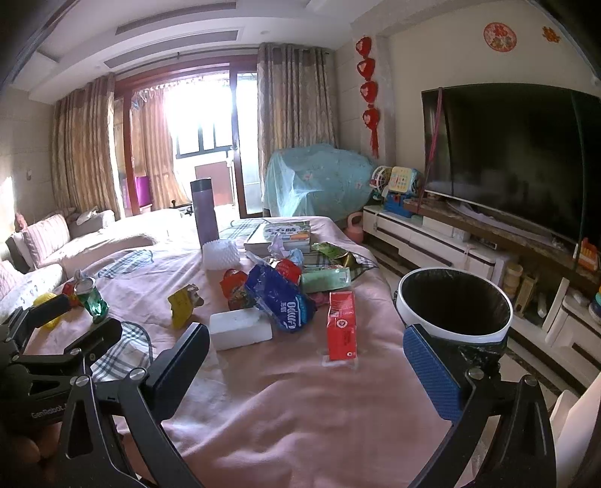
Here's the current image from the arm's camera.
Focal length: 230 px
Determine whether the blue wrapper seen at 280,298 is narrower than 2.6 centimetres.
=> No.
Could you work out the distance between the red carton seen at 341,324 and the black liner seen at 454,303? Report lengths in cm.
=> 29
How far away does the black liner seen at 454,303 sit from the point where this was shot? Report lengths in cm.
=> 38
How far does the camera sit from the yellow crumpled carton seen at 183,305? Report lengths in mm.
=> 306
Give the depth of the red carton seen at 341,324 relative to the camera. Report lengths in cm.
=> 24
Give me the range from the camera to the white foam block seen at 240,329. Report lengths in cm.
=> 27
